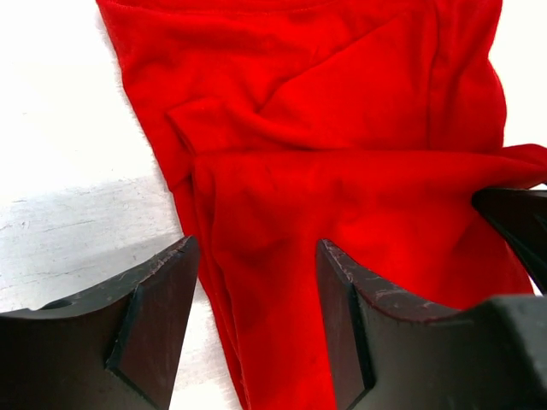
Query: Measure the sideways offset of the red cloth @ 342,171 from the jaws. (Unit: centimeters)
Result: It comes to 4.2 cm to the right.
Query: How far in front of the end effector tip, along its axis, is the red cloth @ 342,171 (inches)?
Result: Roughly 1.4 in.
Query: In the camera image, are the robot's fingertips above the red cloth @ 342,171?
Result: No.
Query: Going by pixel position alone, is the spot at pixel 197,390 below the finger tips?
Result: Yes.
